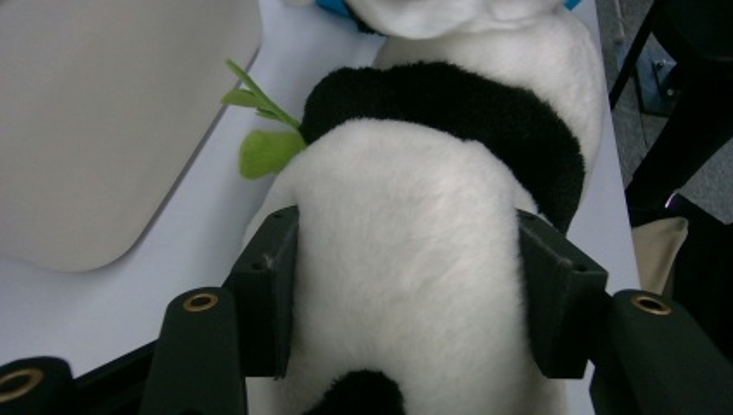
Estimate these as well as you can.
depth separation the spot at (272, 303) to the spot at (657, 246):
0.293 metres
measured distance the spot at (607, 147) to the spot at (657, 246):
0.160 metres
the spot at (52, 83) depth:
0.155 metres
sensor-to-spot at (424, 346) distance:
0.078 metres
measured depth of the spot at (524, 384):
0.080 metres
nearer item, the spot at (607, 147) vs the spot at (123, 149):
The spot at (123, 149)
